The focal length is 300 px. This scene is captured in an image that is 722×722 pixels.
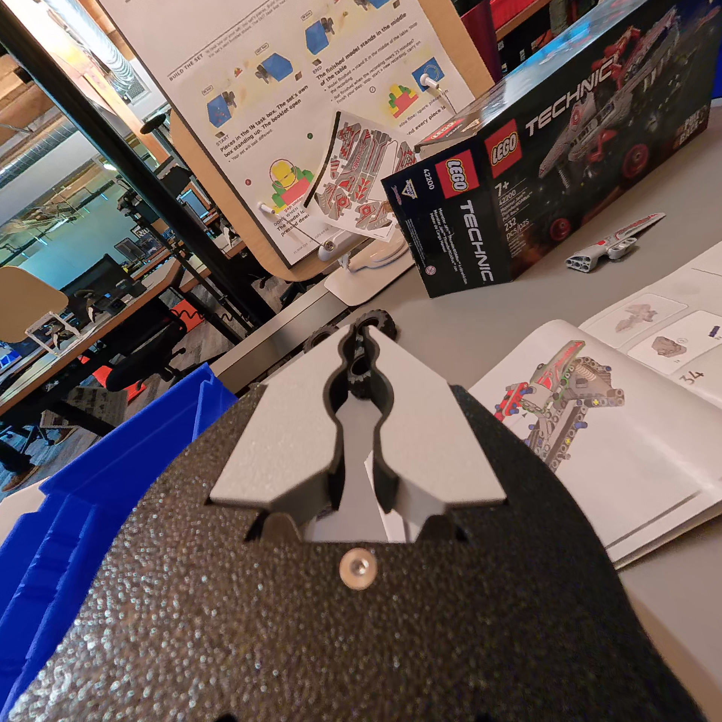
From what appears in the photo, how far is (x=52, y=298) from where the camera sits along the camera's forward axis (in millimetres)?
1361

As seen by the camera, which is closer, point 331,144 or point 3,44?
point 331,144

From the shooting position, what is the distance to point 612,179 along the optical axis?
0.974 feet

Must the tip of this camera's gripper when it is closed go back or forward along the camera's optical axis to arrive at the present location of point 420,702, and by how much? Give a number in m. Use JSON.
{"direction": "back", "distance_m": 0.115}

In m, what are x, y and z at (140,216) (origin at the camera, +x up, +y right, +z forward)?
(0.582, -0.890, 1.222)

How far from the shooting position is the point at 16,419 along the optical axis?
59.42 inches

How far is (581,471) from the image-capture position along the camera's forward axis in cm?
16.5

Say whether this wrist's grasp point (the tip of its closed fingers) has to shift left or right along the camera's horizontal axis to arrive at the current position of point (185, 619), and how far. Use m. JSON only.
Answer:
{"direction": "left", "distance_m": 0.026}

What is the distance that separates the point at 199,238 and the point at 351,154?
470 millimetres

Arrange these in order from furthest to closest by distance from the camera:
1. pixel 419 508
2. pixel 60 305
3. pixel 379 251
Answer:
1. pixel 60 305
2. pixel 379 251
3. pixel 419 508

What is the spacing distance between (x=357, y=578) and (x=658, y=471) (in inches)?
6.60

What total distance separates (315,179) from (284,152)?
1.79 inches

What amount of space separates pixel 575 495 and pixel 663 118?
367 millimetres

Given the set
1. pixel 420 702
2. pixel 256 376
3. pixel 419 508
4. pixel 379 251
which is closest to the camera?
pixel 420 702

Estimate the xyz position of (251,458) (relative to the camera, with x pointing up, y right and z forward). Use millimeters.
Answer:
(-24, -27, 73)

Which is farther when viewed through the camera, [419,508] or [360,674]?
[419,508]

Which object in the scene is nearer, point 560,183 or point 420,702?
point 420,702

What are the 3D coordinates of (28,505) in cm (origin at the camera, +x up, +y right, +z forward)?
(-16.6, -38.1, 34.7)

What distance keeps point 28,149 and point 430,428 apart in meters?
7.415

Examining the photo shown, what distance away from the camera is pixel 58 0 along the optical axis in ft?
8.717

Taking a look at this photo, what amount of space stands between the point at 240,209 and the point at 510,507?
0.388 metres

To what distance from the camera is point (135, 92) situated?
4.707 m

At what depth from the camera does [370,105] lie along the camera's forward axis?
0.341 metres

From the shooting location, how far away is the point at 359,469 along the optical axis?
0.252 m

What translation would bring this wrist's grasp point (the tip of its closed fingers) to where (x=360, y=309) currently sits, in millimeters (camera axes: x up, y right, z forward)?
(59, 0, 280)

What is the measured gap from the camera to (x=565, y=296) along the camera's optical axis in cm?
26.4

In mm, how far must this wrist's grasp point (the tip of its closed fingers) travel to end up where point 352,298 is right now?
315
